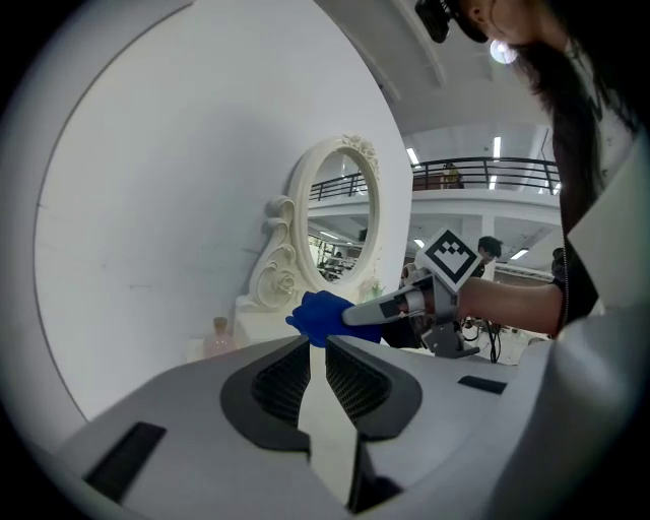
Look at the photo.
What distance separates the spot at pixel x=221, y=249 from the camera?
(a) 73.4 centimetres
(b) 149.8 centimetres
(c) 305.7 centimetres
(d) 36.0 centimetres
d
From where this photo was taken, how far away is the cloth at x=324, y=317?
(a) 11.8 centimetres
(b) 19.8 centimetres
(c) 7.1 centimetres
(d) 33.3 centimetres
b
Estimate depth: the spot at pixel x=337, y=320.
(a) 19.8 centimetres
(b) 34.0 centimetres
a
Depth estimate for the spot at pixel x=433, y=334, please.
(a) 49.9 centimetres
(b) 21.8 centimetres
(c) 14.4 centimetres
(d) 33.0 centimetres
c
Tell me how far it is between the spot at pixel x=415, y=128 and the cloth at x=324, y=317.
(a) 511.6 centimetres
(b) 239.5 centimetres
(c) 350.1 centimetres
(d) 163.9 centimetres
a
The spot at pixel x=434, y=163 and the spot at pixel x=362, y=334: which of them is farther from the lens?
(a) the spot at pixel x=434, y=163
(b) the spot at pixel x=362, y=334
a
Please tell me the depth of the spot at pixel x=203, y=144 as seen from the camera.
(a) 50.6 centimetres
(b) 27.6 centimetres
b
